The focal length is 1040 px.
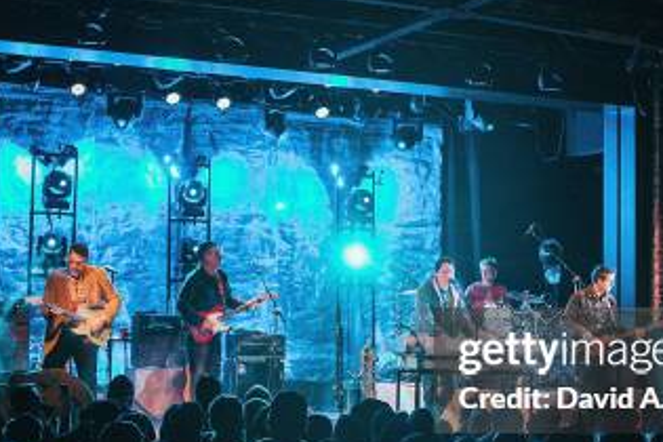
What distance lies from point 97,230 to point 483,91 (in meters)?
6.29

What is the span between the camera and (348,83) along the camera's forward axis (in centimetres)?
1341

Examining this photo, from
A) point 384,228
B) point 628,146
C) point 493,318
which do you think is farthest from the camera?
point 384,228

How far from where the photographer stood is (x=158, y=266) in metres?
16.4

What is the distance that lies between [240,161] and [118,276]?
276 centimetres

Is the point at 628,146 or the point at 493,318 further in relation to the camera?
the point at 628,146

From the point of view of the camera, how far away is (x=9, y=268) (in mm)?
15356

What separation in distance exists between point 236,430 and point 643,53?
31.7 ft

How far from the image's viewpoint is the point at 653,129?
14.6 m

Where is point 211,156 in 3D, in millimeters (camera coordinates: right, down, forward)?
(-1946, -1040, 16889)

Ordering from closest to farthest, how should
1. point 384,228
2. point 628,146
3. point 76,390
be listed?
point 76,390 < point 628,146 < point 384,228

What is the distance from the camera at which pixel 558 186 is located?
18.2 meters

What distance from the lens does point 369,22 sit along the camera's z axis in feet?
39.7

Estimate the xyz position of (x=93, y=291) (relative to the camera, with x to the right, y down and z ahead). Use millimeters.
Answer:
(-2600, 771, 11361)

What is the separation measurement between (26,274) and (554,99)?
8034 mm

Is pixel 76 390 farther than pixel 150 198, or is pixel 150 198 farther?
pixel 150 198

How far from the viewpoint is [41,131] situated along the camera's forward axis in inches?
620

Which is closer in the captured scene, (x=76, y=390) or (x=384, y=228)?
(x=76, y=390)

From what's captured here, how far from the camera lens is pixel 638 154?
14.5 metres

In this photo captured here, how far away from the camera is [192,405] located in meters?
5.94

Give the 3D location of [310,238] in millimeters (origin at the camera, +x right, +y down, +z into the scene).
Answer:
(-354, 300, 17433)

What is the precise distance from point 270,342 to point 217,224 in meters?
3.77

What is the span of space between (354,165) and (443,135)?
1848 mm
